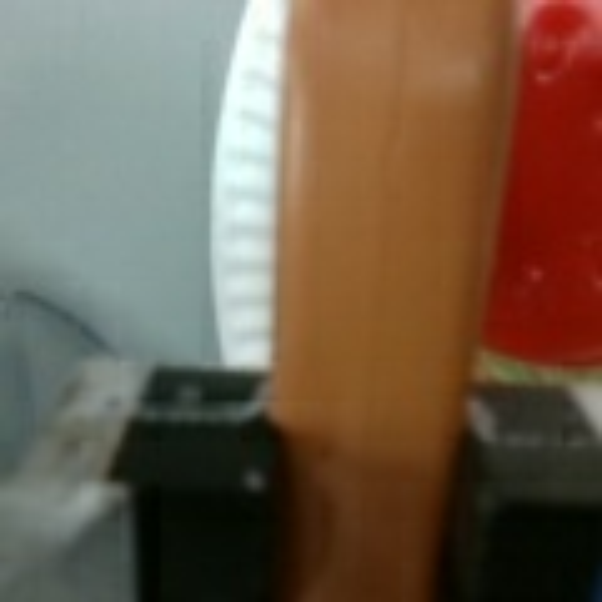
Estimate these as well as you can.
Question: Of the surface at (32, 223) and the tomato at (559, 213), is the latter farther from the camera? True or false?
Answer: False.

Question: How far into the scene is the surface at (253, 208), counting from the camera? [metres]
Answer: 0.185 metres.

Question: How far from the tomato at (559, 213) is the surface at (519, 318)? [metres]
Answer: 0.019 metres.

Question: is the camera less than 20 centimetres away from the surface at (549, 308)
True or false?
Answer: True.

